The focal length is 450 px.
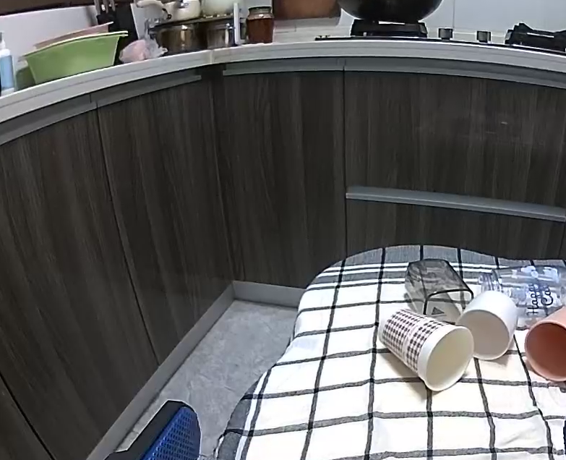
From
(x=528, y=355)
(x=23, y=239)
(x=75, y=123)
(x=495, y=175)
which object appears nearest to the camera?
(x=528, y=355)

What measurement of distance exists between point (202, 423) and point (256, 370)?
232mm

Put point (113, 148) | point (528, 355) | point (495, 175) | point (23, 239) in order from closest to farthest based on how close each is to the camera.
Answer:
point (528, 355) < point (23, 239) < point (113, 148) < point (495, 175)

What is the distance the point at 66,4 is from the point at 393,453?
159.1cm

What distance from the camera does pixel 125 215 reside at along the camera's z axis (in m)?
0.957

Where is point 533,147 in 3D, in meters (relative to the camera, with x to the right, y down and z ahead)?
(0.590, -0.216, 0.940)

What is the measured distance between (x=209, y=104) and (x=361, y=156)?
454 millimetres

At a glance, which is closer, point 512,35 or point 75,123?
point 75,123

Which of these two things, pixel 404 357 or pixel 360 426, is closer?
pixel 360 426

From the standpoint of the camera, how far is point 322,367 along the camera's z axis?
48.3cm

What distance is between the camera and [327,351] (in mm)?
508

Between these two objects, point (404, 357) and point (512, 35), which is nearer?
point (404, 357)

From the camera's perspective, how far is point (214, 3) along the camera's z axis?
150.5 cm

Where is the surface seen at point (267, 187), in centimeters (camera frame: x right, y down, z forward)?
(-4.5, -12.1, 127.8)

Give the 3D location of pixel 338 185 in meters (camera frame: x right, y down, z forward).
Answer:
(0.148, -0.120, 1.191)

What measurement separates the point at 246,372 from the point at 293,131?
667 mm

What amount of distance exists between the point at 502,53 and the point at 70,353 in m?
1.127

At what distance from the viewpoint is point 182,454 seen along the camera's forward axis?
10.0 cm

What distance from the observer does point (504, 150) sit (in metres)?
0.973

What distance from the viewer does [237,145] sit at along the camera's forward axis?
1.260 metres

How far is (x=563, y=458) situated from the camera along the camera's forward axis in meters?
0.310

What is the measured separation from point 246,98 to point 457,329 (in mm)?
946

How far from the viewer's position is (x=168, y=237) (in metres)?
1.119
